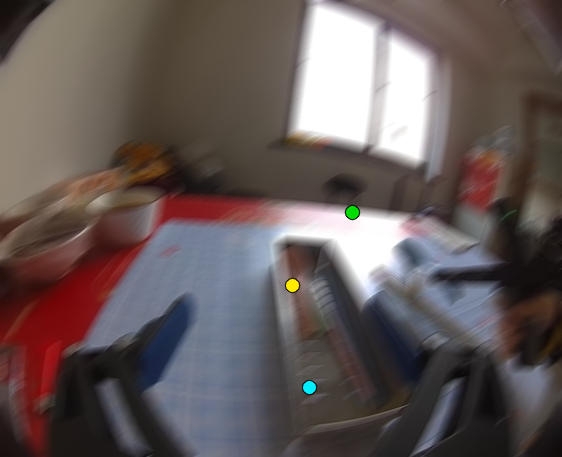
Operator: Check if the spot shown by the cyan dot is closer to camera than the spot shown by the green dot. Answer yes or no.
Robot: yes
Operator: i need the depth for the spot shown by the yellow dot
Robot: 267 millimetres
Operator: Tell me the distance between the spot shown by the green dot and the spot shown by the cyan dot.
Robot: 622 millimetres
